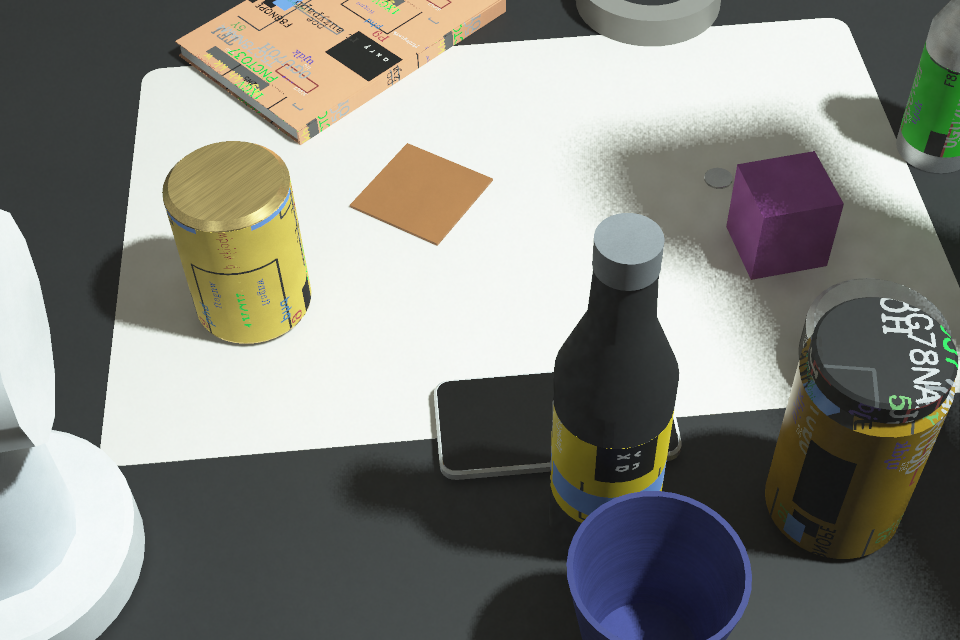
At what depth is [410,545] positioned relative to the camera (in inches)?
28.71

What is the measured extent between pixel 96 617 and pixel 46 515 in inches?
2.49

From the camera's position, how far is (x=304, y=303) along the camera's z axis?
825 mm

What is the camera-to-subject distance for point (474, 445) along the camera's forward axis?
76.0 centimetres

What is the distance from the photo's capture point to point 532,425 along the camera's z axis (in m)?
0.768

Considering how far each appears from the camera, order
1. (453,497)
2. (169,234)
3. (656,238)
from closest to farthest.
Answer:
1. (656,238)
2. (453,497)
3. (169,234)

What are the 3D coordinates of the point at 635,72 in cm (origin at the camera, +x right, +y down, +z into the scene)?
(11.6, -18.5, 97.8)

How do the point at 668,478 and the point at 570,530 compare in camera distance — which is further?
the point at 668,478

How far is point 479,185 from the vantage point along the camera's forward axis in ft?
2.964

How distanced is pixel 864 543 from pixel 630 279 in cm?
24.3

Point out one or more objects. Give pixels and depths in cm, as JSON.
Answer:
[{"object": "block", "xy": [783, 215], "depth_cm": 80.4}, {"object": "jar", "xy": [859, 425], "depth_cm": 62.3}]

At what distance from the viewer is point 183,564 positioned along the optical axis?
725 millimetres

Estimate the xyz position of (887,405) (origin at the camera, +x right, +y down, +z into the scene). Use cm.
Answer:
(18.9, 4.0, 60.9)

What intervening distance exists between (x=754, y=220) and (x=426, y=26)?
12.58 inches

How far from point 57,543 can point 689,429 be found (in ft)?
1.178

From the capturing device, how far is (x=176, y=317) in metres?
0.837

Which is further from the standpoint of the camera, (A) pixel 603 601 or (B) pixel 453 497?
(B) pixel 453 497

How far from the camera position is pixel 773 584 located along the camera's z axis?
70.9 cm
